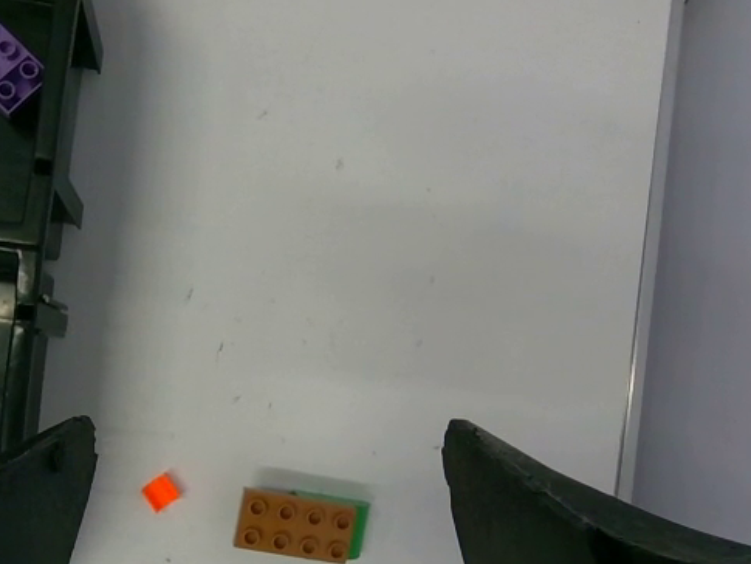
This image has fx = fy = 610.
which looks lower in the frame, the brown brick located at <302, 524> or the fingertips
The brown brick located at <302, 524> is lower in the frame.

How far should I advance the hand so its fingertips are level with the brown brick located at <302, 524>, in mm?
Estimated 61 mm.

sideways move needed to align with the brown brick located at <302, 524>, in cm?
About 1.3 cm right, I think.

